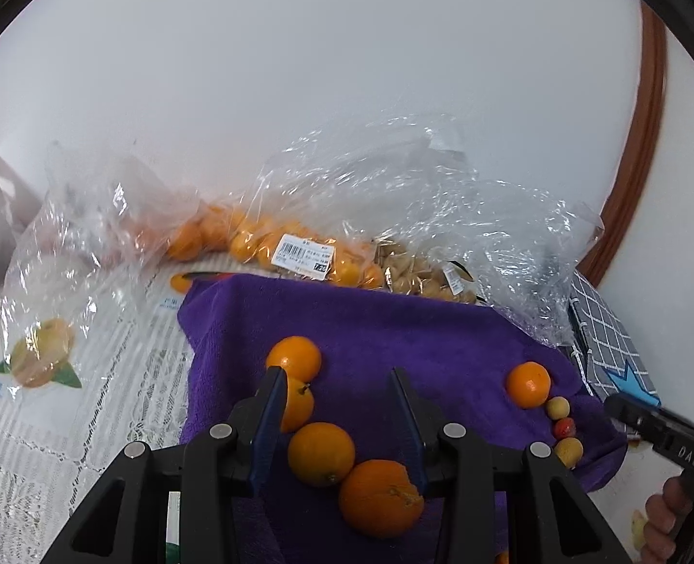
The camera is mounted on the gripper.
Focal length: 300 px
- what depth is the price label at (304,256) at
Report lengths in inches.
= 11.7
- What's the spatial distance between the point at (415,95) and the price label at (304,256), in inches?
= 10.0
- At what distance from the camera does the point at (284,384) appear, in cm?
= 10.5
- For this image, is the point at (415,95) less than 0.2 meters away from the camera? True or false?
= False
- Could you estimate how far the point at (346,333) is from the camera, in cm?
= 23.7
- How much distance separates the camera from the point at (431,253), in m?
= 0.331
